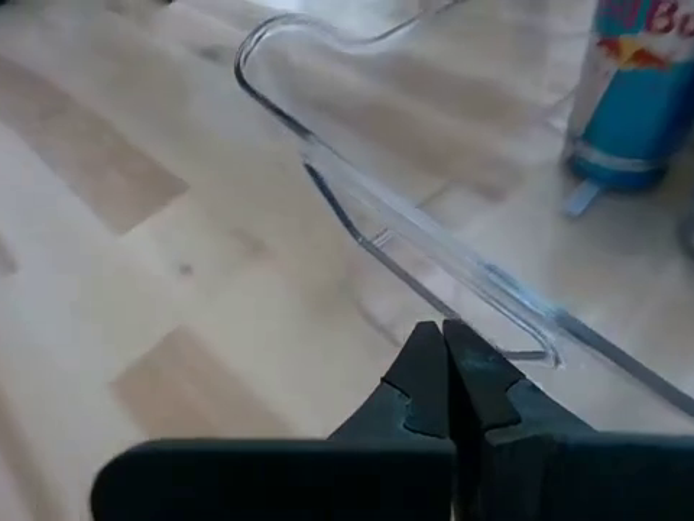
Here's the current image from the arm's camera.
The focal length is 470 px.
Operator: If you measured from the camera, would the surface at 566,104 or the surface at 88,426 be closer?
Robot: surface at 88,426
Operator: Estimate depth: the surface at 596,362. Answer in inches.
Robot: 6.7
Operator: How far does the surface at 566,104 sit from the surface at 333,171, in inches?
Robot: 5.5
